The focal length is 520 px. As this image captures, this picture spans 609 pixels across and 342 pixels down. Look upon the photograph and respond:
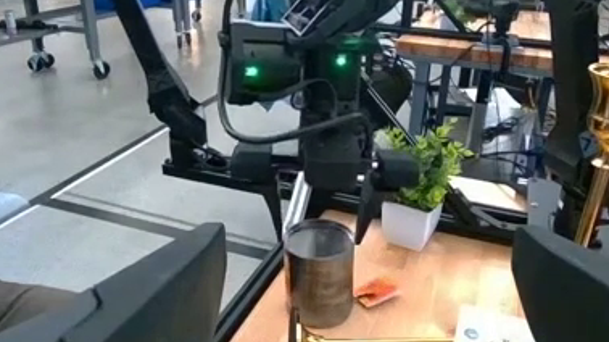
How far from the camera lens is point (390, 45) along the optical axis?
1949 millimetres

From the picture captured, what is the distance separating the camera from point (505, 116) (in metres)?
3.04

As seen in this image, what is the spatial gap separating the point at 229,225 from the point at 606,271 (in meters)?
2.14

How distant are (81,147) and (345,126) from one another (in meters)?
2.70

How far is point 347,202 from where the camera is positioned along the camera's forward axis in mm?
787

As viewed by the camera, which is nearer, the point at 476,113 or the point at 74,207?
the point at 74,207

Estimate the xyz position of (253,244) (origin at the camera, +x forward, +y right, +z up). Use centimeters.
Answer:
(206.3, -19.6, -28.6)

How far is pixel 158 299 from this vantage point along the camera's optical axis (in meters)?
0.07

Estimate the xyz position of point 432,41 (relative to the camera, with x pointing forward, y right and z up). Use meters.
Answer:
(1.899, 0.474, 0.479)

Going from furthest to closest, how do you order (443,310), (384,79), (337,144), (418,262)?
(384,79), (418,262), (443,310), (337,144)

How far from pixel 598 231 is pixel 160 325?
2.449 ft

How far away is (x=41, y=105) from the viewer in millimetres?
3450

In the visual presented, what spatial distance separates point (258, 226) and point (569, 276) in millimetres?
2113

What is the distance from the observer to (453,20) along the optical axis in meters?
1.99

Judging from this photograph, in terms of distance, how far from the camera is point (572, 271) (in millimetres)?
83

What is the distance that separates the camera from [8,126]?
313.6 cm

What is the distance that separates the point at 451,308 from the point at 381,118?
263 mm

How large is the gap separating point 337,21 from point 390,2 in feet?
0.17

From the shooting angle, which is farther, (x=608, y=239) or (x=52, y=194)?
(x=52, y=194)

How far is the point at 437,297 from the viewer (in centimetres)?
61.0

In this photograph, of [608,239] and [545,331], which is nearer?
[545,331]

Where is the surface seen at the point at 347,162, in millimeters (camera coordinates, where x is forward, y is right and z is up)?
(494, 41, 9)

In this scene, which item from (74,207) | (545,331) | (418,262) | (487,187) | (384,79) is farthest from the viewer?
(74,207)
